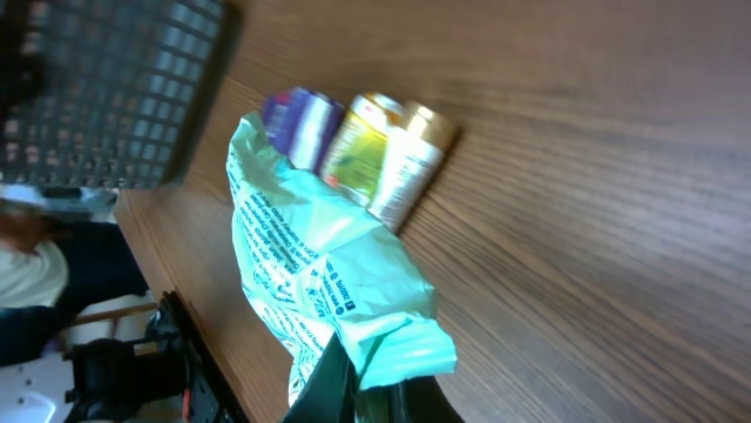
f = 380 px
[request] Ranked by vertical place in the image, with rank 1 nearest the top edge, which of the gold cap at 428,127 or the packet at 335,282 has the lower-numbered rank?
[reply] The gold cap
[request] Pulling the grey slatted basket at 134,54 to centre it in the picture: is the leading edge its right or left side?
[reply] Right
